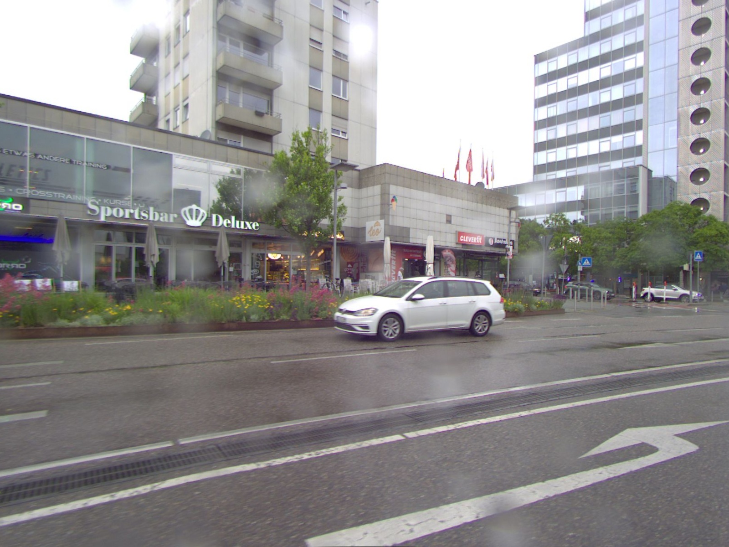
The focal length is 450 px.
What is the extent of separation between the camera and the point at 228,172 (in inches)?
950

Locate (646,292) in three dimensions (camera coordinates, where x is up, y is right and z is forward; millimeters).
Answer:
(-1437, 22349, 35204)

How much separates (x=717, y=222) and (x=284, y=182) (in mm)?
48798

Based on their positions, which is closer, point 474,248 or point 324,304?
point 324,304

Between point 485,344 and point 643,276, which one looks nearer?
point 485,344

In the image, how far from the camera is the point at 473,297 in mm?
11188

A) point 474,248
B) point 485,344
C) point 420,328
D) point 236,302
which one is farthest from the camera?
point 474,248

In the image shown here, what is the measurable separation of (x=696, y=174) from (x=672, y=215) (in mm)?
11310

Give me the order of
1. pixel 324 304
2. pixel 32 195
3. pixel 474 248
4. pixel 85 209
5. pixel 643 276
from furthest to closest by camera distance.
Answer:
pixel 643 276 → pixel 474 248 → pixel 85 209 → pixel 32 195 → pixel 324 304

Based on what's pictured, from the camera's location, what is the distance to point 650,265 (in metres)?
49.1

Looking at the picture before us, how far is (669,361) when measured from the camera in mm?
7664

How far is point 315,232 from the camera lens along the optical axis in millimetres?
23199

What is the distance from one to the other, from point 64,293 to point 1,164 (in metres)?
11.6

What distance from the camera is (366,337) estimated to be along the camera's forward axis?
10.0 metres

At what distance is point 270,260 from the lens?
32957 mm

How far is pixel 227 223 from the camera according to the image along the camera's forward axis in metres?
23.3

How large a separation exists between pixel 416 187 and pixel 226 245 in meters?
13.7

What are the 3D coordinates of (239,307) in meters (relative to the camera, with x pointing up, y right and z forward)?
(-0.84, -3.25, 11.69)

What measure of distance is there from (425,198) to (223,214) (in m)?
13.1

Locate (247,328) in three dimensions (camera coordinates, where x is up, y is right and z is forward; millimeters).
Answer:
(-1298, -2839, 10930)

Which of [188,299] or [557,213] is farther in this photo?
[557,213]

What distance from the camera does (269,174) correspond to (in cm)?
2302

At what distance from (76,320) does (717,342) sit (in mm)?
14292
